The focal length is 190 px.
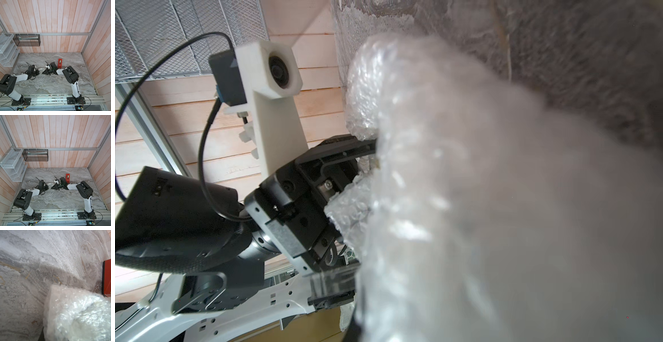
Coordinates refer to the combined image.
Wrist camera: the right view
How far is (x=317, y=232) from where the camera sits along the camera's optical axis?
11.9cm

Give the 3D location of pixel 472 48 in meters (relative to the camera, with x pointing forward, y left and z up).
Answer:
(0.096, -0.047, 0.057)

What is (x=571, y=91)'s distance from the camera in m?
0.064

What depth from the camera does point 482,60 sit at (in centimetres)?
9.2

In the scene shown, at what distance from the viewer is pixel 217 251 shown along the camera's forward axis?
0.499ft

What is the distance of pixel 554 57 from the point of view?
66mm

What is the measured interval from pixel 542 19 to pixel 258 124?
0.493ft

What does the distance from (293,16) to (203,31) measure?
173mm

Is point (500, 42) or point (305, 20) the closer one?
point (500, 42)

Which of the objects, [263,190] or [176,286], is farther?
[176,286]

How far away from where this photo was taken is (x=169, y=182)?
0.128 meters

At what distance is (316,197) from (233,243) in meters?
0.091

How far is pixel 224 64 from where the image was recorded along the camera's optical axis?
0.123 metres

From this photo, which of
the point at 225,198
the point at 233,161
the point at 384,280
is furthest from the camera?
the point at 233,161

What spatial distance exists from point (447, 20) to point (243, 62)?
0.408ft

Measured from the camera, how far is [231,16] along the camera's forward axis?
366 millimetres

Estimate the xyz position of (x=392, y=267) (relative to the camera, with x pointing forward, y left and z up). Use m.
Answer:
(0.064, -0.004, -0.031)
